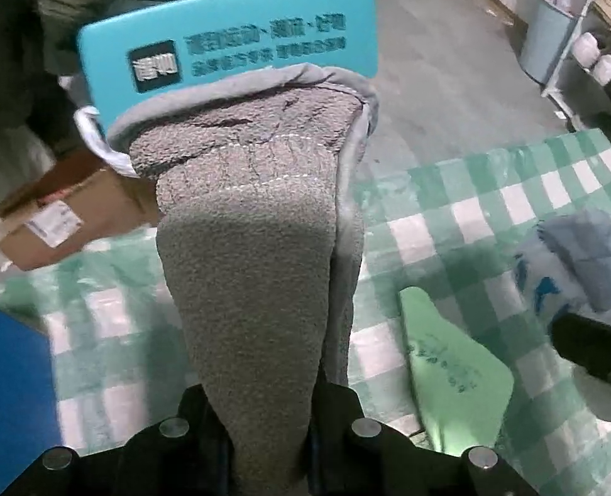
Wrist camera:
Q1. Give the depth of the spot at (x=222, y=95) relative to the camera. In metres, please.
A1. around 0.088 metres

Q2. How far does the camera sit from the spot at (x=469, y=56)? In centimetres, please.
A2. around 106.4 centimetres

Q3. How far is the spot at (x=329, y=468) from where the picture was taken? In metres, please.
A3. around 0.070 metres

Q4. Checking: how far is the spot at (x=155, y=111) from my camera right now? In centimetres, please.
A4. around 8.4 centimetres

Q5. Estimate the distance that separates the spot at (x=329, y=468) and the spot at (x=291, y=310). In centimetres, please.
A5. around 3.6 centimetres

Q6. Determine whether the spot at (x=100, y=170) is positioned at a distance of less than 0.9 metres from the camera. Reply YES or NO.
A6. YES

